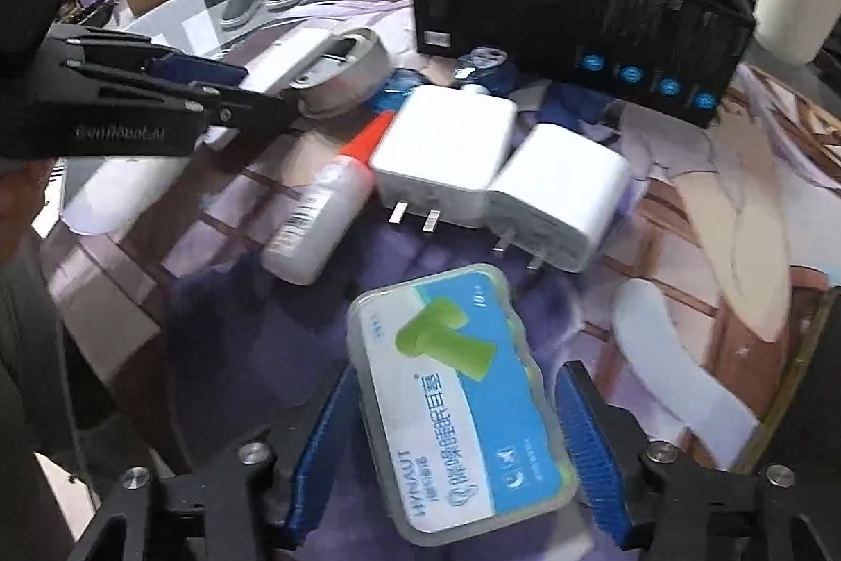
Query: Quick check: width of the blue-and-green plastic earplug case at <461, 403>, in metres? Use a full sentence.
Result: To fit around the blue-and-green plastic earplug case at <461, 403>, the fingers should spread 0.052 metres.
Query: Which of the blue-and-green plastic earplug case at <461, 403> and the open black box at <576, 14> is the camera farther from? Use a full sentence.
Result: In terms of distance to the camera, between the blue-and-green plastic earplug case at <461, 403> and the open black box at <576, 14> the larger belongs to the open black box.
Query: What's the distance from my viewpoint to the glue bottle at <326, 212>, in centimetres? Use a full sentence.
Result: From the lens, the glue bottle at <326, 212> is about 14.6 centimetres away.
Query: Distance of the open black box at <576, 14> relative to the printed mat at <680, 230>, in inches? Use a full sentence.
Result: The vector from the printed mat at <680, 230> to the open black box at <576, 14> has a length of 4.5 inches.
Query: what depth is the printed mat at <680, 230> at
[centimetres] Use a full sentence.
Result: The camera sees the printed mat at <680, 230> at a depth of 16.7 centimetres.
